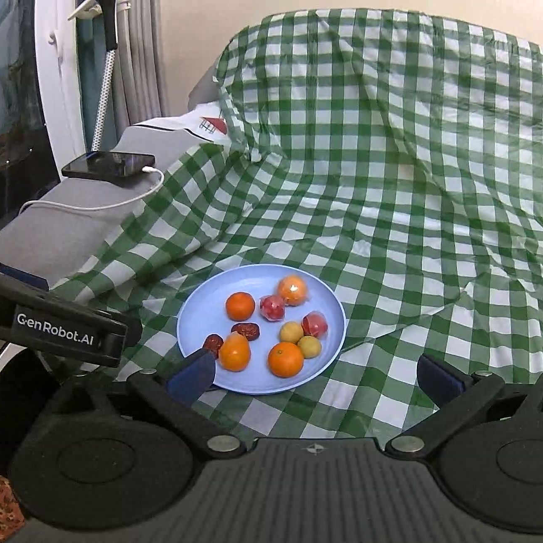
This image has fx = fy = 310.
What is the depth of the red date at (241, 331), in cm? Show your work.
Physical size ≈ 3.3 cm
Edge pixels: (231, 331), (259, 331)
Size in the image = 259 - 231 = 28 px
Depth = focal length × physical size / size in the image = 310 × 3.3 / 28 = 36.5 cm
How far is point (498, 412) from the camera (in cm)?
7.5
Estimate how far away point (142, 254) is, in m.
0.348
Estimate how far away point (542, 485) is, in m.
0.035
